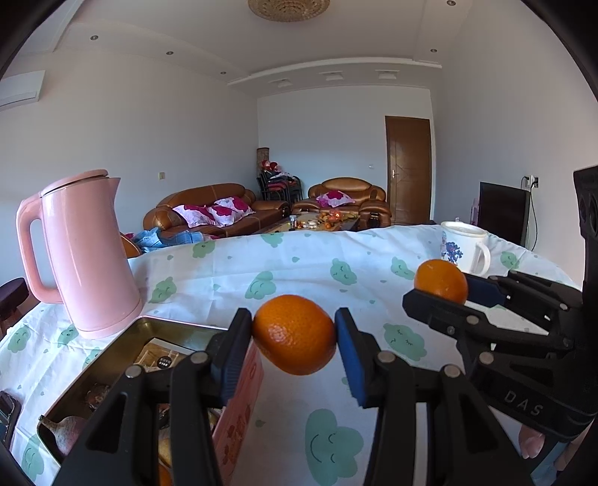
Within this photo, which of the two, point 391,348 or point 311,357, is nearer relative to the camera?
point 311,357

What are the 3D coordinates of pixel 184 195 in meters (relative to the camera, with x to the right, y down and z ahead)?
(-1.352, -0.753, 2.556)

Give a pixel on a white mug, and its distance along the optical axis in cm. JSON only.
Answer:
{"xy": [461, 247], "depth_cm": 32.2}

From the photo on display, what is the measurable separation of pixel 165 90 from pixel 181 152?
0.970 m

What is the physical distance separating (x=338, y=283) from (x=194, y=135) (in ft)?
11.042

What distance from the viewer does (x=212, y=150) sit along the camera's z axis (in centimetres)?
319.1

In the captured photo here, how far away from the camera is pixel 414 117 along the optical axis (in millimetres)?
3216

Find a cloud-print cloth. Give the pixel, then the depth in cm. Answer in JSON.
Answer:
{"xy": [318, 269], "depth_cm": 40.1}

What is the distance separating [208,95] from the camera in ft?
9.284

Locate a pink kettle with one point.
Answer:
(82, 254)

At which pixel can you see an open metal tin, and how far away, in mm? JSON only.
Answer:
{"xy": [112, 359], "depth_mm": 151}

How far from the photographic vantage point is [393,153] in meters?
3.619

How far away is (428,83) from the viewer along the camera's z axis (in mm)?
2651

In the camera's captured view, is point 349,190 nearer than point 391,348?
No

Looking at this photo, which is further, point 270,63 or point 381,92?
point 381,92

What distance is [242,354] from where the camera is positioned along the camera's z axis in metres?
0.092

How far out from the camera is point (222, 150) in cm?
341.3

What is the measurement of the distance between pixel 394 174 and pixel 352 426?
4.378 metres

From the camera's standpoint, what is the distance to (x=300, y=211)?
3.450 m

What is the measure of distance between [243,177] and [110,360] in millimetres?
4244

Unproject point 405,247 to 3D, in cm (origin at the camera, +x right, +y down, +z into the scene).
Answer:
(23.2, -1.7, 42.9)
